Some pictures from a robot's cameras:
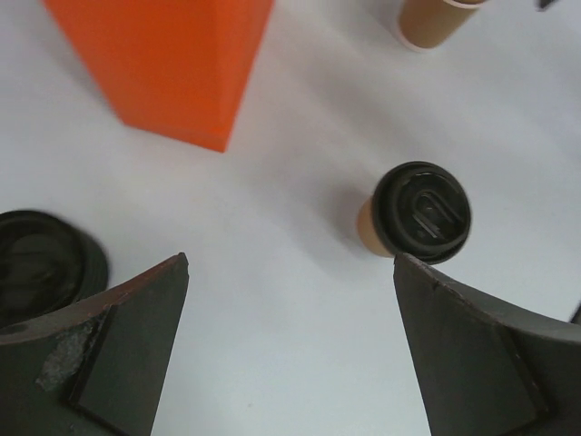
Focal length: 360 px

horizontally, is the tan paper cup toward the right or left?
Right.

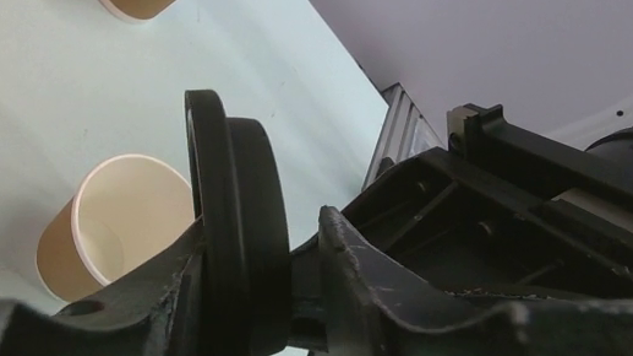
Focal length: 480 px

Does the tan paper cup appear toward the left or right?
Left.

